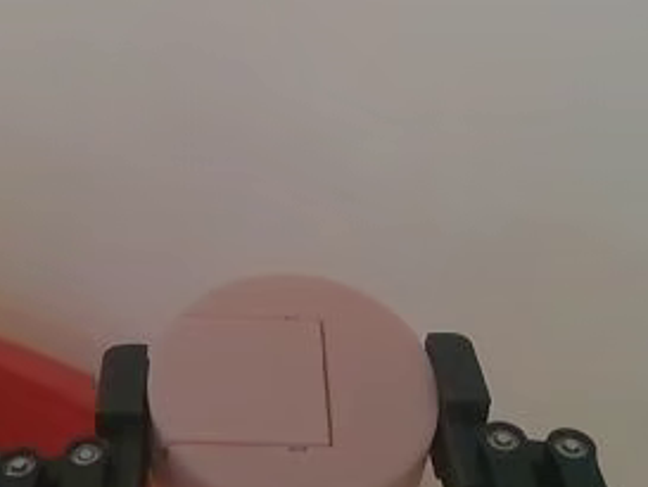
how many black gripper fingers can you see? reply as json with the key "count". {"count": 2}
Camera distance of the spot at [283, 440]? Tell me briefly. Approximately 155 mm.
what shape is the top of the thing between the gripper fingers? its top is round, like a circle.
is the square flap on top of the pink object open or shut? the flap looks shut, lying flush with the top.
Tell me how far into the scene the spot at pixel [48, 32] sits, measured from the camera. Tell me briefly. The camera is 348 mm from the spot at pixel [48, 32].
